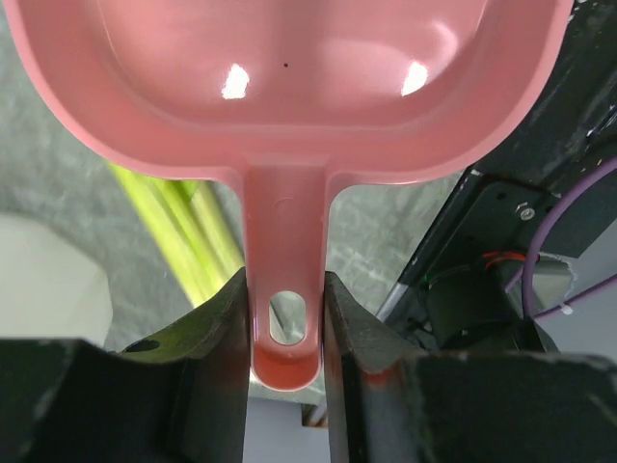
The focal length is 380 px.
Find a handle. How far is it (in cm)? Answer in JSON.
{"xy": [283, 197], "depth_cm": 10.9}
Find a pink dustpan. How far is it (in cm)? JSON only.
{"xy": [292, 101], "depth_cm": 12.1}
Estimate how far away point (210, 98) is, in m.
0.12
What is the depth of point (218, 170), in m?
0.11
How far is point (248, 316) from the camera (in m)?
0.11
